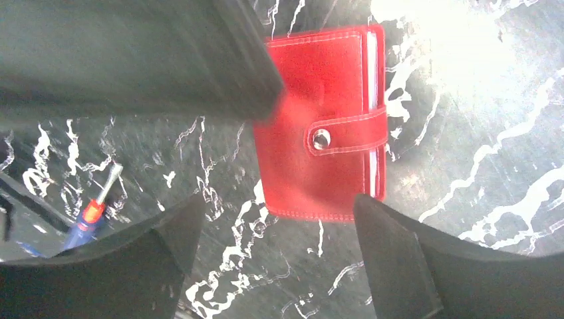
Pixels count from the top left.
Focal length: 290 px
### I'm about to grab the strap @ (357, 132). How wide is it? A rough figure will do.
2 centimeters.

### Tell me the width of the small red folding card holder @ (320, 141) in the real world. A rough figure will do.
7 centimeters.

### How far does the camera sit from the small red folding card holder @ (320, 141)? A rough figure will do.
15 centimeters.

### So how long's the strap @ (357, 132)? A rough figure will do.
4 centimeters.

### Figure out the length of the small red folding card holder @ (320, 141). A rough figure will do.
10 centimeters.

